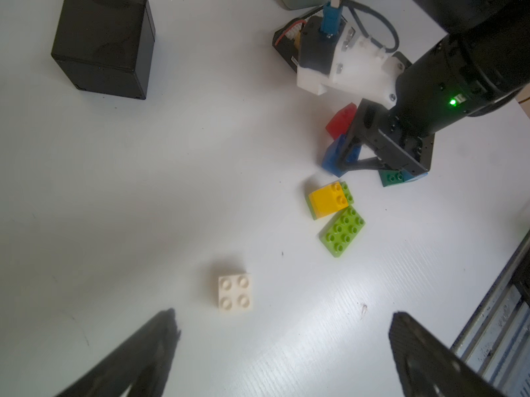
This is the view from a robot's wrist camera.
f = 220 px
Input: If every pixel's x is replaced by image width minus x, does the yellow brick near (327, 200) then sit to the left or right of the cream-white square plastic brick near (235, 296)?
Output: left
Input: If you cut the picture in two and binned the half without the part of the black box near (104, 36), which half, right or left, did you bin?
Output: right
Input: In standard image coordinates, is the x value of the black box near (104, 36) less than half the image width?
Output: yes
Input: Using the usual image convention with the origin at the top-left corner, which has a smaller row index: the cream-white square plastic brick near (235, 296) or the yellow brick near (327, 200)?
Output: the yellow brick
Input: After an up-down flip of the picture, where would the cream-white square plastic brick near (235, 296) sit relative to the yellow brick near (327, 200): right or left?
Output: left
